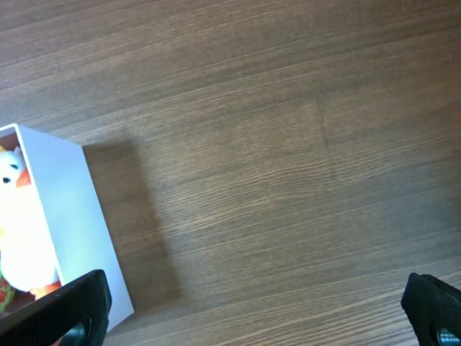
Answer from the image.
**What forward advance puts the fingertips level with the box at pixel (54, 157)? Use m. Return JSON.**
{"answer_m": 0.193}

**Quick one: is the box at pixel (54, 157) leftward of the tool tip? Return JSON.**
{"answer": true}

